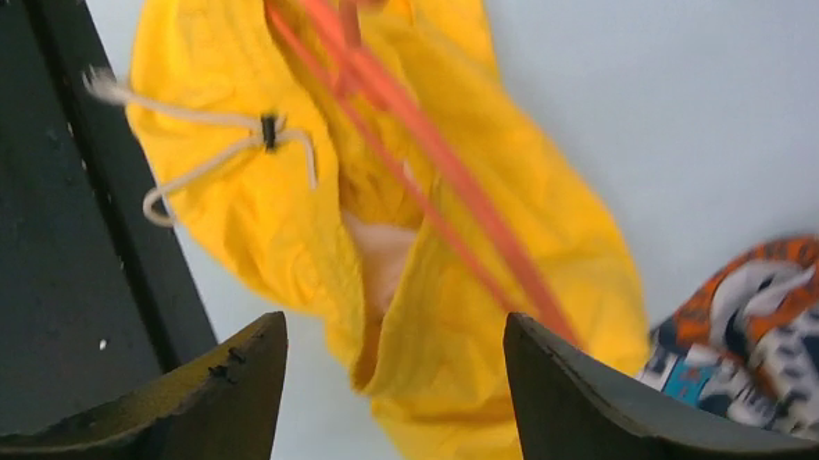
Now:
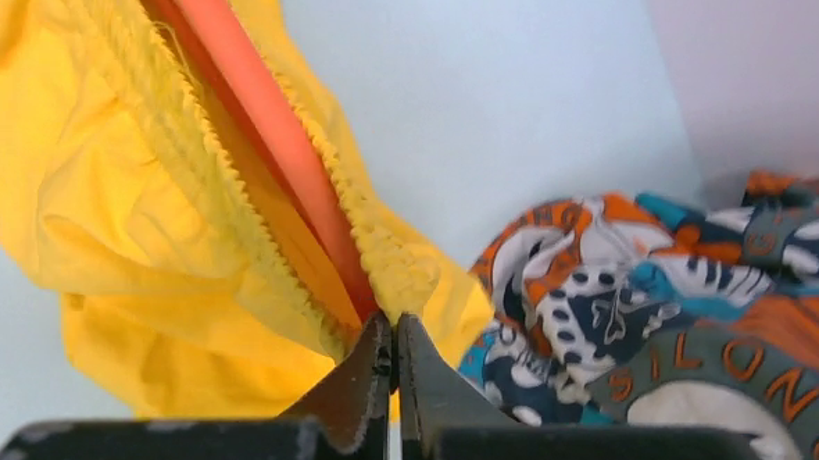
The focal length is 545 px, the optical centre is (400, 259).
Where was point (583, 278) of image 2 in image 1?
out of view
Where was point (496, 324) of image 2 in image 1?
[711, 359]
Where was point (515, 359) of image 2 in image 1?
[734, 395]
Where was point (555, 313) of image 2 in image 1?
[780, 351]
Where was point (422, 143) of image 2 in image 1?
[639, 178]
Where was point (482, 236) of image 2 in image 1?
[702, 270]
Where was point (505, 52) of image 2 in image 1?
[735, 84]
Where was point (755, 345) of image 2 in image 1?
out of view
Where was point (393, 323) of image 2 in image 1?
on the gripper
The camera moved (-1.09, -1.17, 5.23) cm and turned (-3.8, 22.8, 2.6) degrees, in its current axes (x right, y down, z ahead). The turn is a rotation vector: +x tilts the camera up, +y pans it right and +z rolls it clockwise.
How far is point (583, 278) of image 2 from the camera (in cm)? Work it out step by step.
Match in image 1: out of view, so can't triangulate
Depth by eye ≈ 39.1 cm
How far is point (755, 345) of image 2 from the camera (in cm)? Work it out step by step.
Match in image 1: out of view, so can't triangulate
Depth by eye ≈ 24.0 cm
